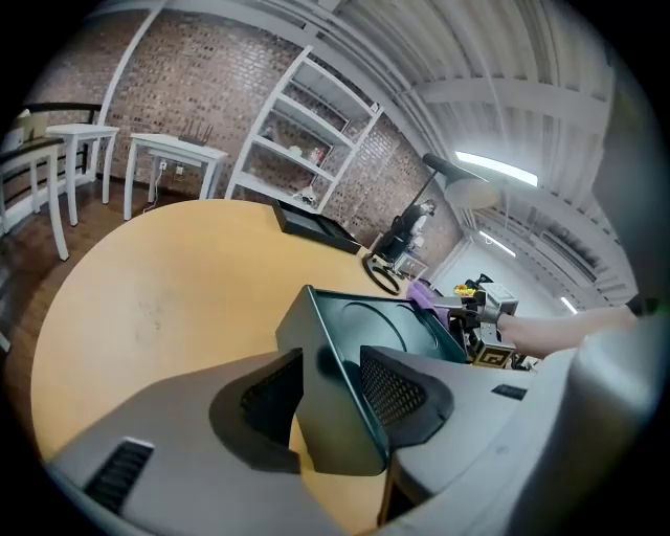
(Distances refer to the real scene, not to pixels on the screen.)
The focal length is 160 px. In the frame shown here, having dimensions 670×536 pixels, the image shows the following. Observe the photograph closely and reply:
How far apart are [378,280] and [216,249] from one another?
41.7cm

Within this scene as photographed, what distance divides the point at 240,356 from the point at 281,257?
214 millimetres

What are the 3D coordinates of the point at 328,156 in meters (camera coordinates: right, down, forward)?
(-0.084, -1.505, 1.912)

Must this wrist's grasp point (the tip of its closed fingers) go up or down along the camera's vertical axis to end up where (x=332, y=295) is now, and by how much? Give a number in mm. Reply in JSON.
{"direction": "up", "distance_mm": 23}

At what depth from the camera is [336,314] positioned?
0.14 metres

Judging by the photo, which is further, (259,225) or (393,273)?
(393,273)

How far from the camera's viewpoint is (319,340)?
0.11 metres

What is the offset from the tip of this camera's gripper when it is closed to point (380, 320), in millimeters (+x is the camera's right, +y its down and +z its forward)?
(46, 10, 65)

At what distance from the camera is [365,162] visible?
216.9 centimetres

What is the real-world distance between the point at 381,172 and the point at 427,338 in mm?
2816

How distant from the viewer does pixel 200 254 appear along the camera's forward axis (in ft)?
0.63

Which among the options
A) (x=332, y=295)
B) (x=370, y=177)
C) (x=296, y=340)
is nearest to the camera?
(x=296, y=340)

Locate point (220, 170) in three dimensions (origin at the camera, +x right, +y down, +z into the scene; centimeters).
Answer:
(-121.5, -102.9, 131.9)

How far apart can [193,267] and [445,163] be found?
2.241 ft

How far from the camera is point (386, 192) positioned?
2.62 meters

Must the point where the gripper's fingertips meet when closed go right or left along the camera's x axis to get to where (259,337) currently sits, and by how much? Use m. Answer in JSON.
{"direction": "left", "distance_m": 0.089}

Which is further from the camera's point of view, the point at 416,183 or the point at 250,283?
the point at 416,183

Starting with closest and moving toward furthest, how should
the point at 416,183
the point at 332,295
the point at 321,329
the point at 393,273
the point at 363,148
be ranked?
1. the point at 321,329
2. the point at 332,295
3. the point at 393,273
4. the point at 363,148
5. the point at 416,183

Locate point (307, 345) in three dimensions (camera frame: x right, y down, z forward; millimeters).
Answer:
(-22, 66, 123)

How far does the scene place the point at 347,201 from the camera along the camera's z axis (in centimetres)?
246.0

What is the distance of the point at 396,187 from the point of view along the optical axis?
263.4cm

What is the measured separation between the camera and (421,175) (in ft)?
8.72

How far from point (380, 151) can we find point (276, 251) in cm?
267.7

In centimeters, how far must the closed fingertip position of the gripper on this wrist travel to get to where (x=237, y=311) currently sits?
13.2

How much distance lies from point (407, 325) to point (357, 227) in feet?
9.17

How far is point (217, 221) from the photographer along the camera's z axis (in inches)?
11.19

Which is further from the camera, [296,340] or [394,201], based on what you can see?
[394,201]
